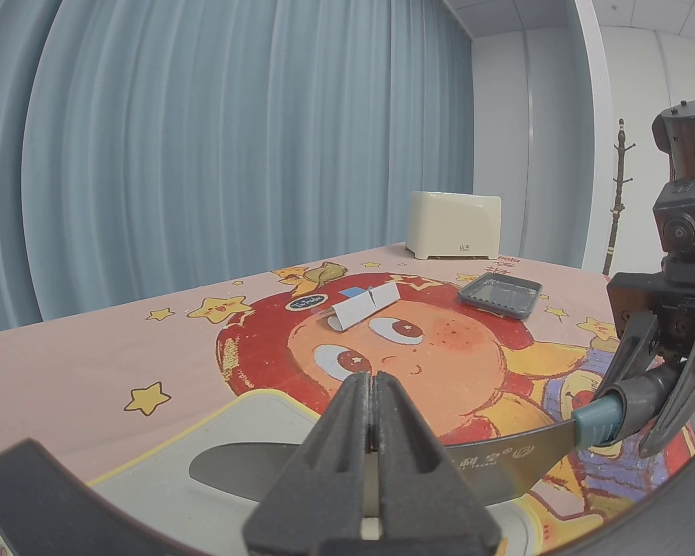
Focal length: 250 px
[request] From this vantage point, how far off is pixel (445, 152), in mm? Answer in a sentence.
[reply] I'd estimate 1826 mm.
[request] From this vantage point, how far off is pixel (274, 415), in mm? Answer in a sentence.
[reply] I'd estimate 161 mm.
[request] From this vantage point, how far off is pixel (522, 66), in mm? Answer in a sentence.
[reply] I'd estimate 1644 mm.
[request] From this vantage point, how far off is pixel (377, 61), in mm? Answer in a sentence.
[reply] I'd estimate 1063 mm.
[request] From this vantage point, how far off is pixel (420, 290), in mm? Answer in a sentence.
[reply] I'd estimate 385 mm.
